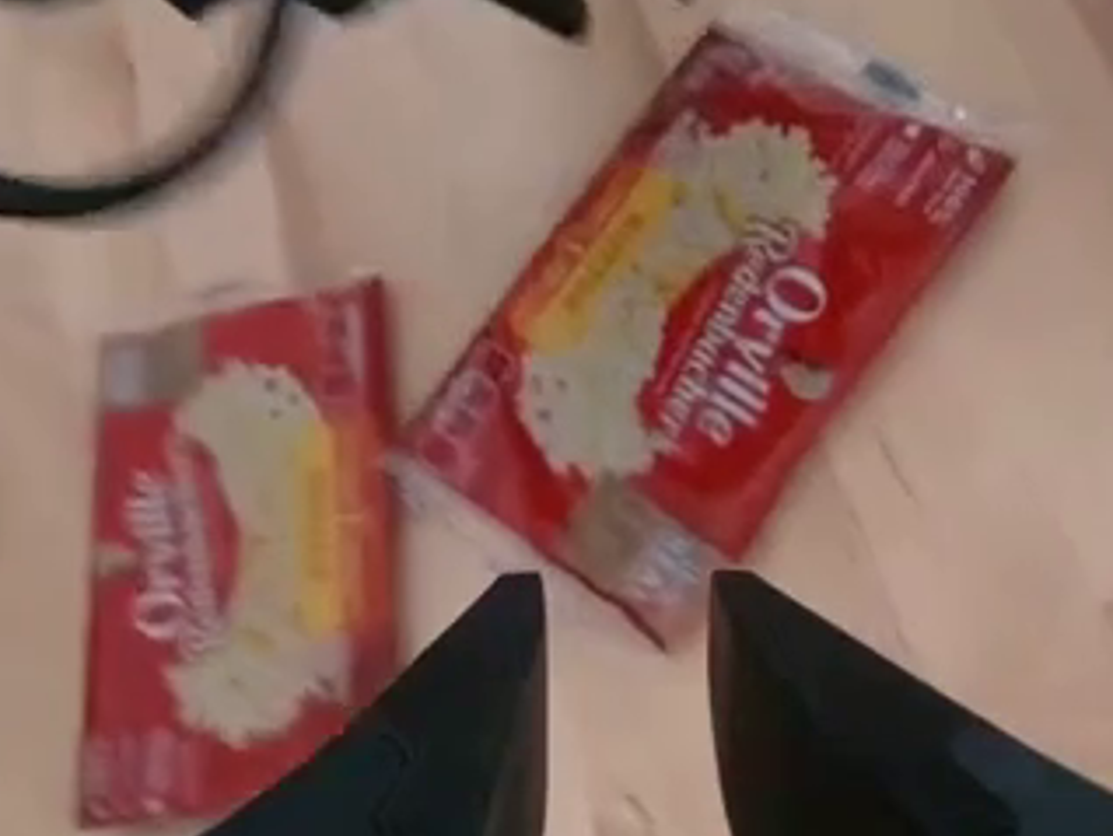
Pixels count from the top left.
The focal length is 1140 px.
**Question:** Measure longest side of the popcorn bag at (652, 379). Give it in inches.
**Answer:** I'd put the popcorn bag at (652, 379) at 6.8 inches.

